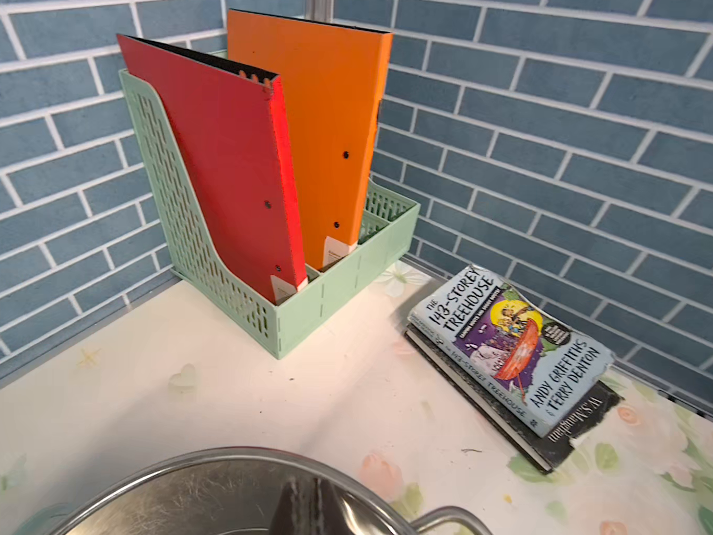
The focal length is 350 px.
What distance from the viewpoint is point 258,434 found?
37.6 cm

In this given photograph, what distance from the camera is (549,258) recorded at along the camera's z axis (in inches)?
22.01

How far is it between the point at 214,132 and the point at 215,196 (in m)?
0.079

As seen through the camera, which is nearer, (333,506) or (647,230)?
(333,506)

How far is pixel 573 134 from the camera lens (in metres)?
0.478

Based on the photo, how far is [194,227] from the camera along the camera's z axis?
43.5 centimetres

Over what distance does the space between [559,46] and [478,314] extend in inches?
11.93

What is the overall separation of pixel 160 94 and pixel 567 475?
57.3 centimetres

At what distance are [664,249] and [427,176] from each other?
12.01 inches

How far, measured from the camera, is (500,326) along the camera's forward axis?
477mm

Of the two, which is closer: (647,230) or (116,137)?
(116,137)

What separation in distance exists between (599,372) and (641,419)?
3.74 inches

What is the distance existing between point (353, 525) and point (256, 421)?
0.789 feet

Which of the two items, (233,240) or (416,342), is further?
(416,342)

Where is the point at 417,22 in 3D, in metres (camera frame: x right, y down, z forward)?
(0.077, -0.313, 0.516)

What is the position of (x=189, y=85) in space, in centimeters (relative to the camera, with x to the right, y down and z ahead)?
(-15.5, -15.6, 31.2)

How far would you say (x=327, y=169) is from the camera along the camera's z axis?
1.464ft

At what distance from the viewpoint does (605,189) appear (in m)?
0.486

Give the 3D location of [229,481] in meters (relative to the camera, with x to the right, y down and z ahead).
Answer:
(-0.082, 0.129, 0.210)

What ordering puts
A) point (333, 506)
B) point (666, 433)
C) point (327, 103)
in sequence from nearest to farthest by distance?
point (333, 506) < point (327, 103) < point (666, 433)

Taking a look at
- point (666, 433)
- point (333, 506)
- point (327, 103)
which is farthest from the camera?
point (666, 433)

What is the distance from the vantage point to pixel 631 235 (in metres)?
0.492

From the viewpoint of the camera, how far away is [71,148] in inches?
14.31
